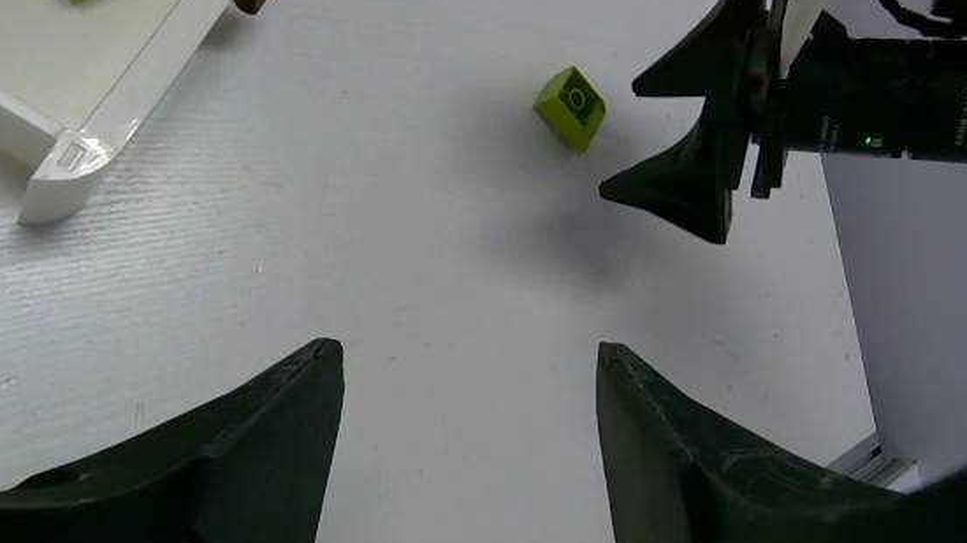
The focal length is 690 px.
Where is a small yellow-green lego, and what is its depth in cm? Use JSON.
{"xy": [568, 104], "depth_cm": 45.0}
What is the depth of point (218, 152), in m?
0.326
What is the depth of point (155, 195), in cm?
30.6
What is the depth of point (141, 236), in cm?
30.1
